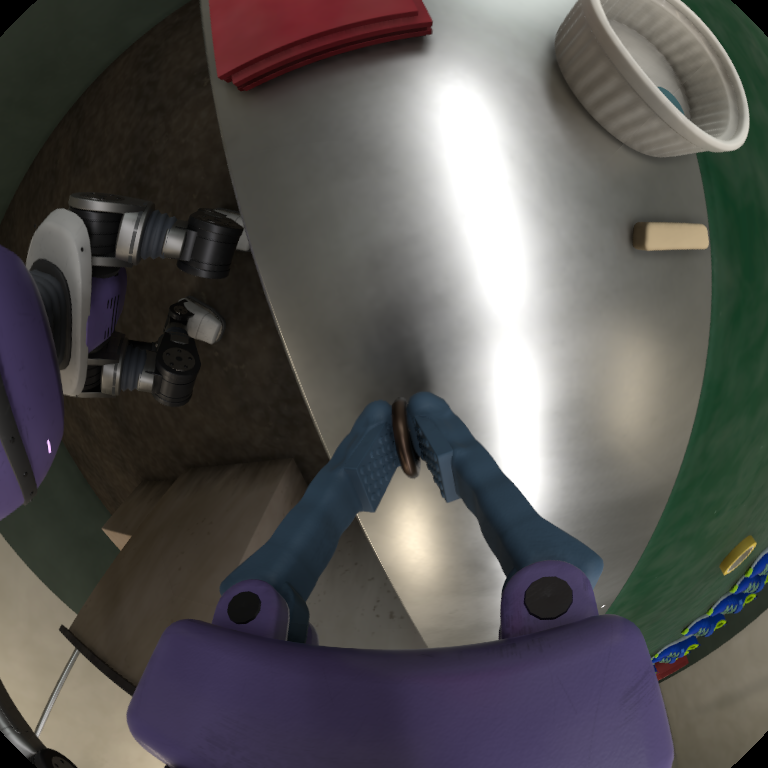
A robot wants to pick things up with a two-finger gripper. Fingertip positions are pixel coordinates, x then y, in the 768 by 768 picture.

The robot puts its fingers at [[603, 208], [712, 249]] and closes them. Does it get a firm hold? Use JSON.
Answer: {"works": true}

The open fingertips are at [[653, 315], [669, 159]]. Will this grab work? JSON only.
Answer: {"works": false, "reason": "blocked"}

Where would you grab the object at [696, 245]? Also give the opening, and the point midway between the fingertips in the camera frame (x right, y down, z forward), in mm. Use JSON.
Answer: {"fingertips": [[661, 199], [669, 270]], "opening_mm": 36, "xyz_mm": [138, -72, 95]}

